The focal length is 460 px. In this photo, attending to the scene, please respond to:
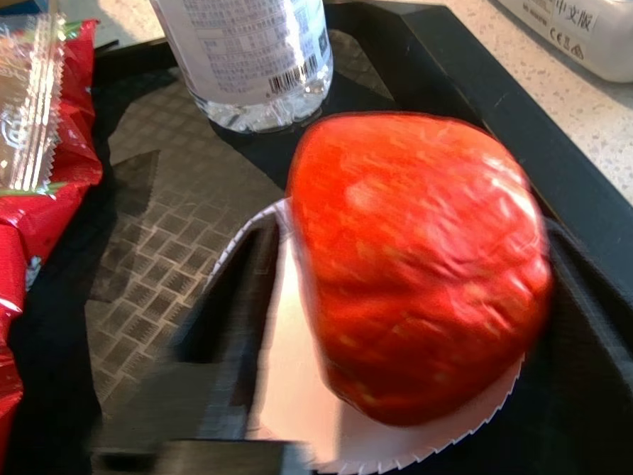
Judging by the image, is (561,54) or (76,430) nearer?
(76,430)

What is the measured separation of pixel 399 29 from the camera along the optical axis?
0.240 meters

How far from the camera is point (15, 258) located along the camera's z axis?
0.576 ft

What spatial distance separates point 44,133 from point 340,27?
179 millimetres

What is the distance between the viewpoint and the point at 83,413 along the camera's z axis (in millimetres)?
171

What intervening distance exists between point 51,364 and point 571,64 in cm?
28.8

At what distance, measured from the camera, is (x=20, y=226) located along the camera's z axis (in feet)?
0.604

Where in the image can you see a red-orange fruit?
(416, 267)

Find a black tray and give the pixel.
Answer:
(590, 188)

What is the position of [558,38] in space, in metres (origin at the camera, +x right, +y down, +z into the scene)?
(0.131, -0.108, 0.236)

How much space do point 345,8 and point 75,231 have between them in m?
0.194

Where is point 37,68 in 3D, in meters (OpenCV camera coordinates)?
(-0.118, -0.072, 0.209)

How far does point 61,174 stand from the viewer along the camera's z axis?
21.5 cm

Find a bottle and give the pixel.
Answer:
[243, 46]

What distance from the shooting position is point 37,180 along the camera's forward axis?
0.197m

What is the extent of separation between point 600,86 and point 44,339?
288 mm

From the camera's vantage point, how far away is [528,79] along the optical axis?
241mm

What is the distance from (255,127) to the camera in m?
0.241

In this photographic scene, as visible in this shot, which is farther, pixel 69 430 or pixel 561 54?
pixel 561 54
